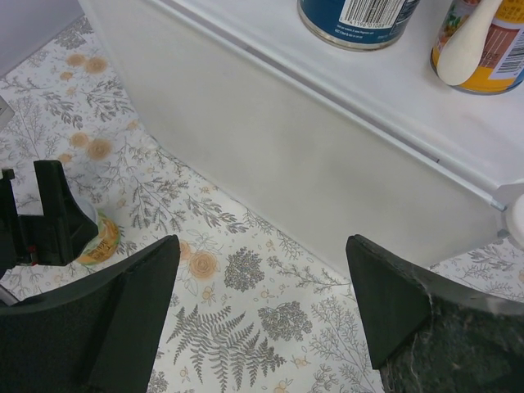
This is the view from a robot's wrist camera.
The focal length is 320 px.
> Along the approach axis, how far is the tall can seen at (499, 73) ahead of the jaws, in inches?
4.2 inches.
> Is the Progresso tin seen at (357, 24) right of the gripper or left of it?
Right.
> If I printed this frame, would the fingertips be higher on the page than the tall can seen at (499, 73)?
No.
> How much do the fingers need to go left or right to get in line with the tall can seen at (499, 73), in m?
Right: 0.148 metres.
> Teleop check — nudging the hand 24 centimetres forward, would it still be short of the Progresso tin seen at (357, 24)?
No.
